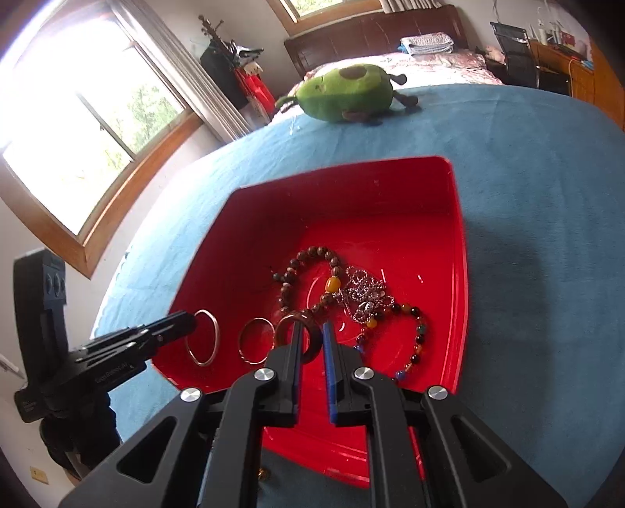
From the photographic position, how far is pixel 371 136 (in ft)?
1.082

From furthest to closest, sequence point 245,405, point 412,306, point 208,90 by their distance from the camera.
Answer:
point 208,90 > point 412,306 > point 245,405

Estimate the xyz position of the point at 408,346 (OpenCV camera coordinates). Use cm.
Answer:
(7.3, 6.1, 16.5)

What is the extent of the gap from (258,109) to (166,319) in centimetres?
230.2

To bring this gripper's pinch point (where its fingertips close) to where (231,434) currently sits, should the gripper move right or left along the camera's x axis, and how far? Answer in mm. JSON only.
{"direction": "left", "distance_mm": 23}

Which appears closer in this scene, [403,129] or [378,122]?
[403,129]

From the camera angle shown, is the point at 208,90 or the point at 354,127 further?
the point at 208,90

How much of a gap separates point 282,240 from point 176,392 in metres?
0.239

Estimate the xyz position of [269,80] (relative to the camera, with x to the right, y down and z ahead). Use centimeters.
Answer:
(-46.6, -203.6, 202.5)

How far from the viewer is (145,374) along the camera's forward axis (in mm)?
278

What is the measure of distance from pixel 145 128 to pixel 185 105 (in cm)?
42.6

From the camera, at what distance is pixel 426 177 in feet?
0.597

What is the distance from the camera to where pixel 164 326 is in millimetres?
162

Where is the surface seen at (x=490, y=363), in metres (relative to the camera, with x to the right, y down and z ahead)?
(0.129, 0.071, 0.128)

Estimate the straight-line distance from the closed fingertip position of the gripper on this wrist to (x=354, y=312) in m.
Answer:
0.078

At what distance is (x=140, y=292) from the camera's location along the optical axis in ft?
1.357

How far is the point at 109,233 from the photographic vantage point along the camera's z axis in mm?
1029

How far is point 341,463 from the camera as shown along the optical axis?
0.103 m

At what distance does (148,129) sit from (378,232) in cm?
190.9

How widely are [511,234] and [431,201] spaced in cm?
8.6

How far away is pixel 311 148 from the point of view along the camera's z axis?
38.6cm

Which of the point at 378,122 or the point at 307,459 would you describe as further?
the point at 378,122

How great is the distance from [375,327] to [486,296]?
97 millimetres

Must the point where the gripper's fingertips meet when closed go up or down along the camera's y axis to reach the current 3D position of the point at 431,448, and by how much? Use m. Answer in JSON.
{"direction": "down", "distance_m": 0.018}

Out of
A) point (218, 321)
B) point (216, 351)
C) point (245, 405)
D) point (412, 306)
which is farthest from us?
point (218, 321)

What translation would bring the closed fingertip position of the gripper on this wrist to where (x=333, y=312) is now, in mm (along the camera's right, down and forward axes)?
(17, 5, 80)

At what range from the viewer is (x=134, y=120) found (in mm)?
1131
